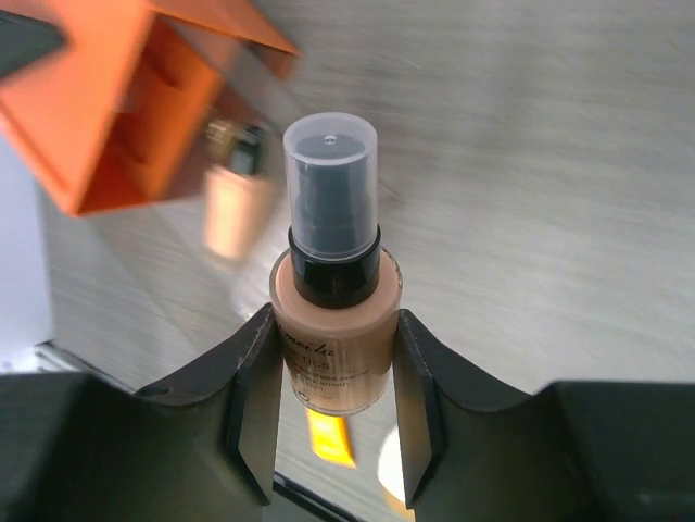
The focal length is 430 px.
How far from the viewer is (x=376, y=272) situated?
0.111 metres

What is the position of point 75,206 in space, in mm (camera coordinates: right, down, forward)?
(-197, -39, 303)

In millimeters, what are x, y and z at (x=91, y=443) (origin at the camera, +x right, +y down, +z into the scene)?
(-23, 16, 37)

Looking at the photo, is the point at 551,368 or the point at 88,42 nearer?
the point at 88,42

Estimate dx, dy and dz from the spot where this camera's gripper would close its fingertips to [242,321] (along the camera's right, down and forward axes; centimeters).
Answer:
(-11.1, 4.7, 30.4)

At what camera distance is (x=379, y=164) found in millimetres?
340

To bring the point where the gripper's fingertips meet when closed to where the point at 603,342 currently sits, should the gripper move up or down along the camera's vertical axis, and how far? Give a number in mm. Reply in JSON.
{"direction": "down", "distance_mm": 39}

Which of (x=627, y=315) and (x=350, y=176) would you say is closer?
(x=350, y=176)

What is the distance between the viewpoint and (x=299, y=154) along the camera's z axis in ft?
0.282

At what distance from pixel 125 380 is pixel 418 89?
1.783ft

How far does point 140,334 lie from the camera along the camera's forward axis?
54.6 centimetres

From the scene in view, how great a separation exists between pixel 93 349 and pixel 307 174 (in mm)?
652

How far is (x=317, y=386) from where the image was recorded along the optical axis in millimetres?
125

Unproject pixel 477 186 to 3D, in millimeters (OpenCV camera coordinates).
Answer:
(93, -54, 309)

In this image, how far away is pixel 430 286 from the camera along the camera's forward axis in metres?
0.345

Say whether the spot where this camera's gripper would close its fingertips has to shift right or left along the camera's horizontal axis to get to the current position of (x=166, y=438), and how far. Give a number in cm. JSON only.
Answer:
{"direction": "left", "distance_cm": 1.9}

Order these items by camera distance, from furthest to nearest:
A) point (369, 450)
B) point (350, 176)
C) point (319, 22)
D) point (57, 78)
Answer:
point (369, 450) > point (319, 22) > point (57, 78) > point (350, 176)

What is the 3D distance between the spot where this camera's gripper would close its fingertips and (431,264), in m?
0.203

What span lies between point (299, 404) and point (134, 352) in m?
0.264

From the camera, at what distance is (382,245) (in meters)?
0.356

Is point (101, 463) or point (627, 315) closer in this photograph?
point (101, 463)

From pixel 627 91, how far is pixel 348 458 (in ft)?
1.245

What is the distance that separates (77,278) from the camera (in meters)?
0.585

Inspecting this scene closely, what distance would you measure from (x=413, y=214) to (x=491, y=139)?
0.080m

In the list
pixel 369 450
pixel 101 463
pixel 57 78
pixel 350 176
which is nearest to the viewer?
pixel 101 463

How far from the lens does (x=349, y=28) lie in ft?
1.064

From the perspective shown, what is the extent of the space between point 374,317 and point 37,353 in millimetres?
787
